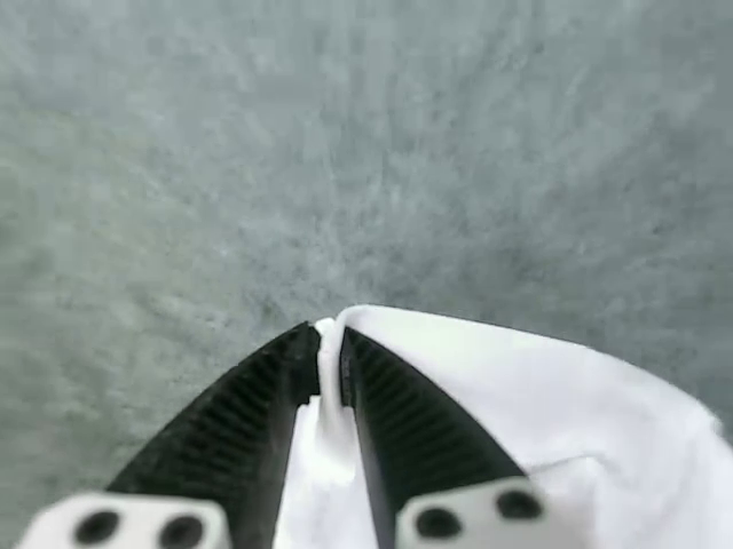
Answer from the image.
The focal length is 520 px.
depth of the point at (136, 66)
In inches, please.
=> 6 inches
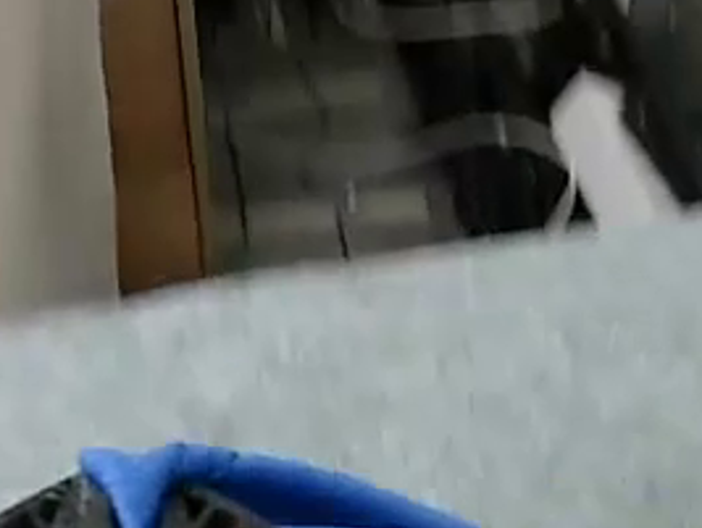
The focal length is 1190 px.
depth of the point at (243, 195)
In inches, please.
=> 60 inches
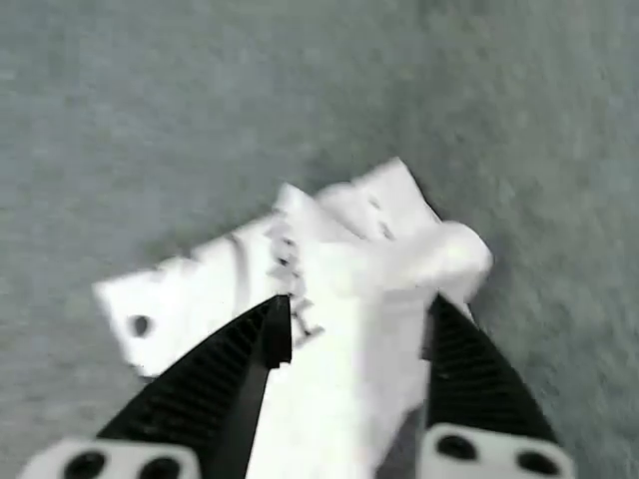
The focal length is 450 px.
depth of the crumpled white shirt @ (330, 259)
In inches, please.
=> 8 inches
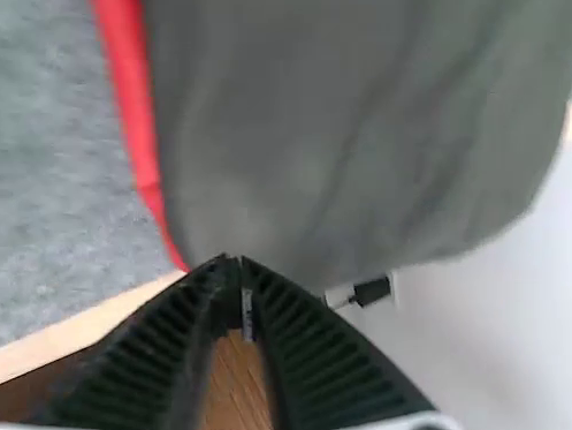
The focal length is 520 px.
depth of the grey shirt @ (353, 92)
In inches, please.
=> 8 inches
